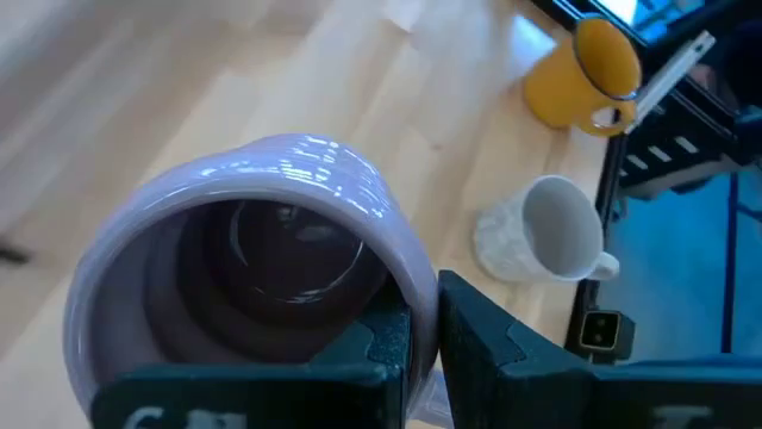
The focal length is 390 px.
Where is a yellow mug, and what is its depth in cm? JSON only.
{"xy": [584, 79], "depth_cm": 44.5}
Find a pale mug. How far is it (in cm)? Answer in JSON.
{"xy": [538, 232], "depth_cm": 45.0}
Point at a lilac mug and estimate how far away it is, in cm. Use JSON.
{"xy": [188, 198], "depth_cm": 9.3}
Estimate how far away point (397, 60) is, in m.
0.458
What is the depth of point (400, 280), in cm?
9.6
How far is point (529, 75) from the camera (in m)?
0.516
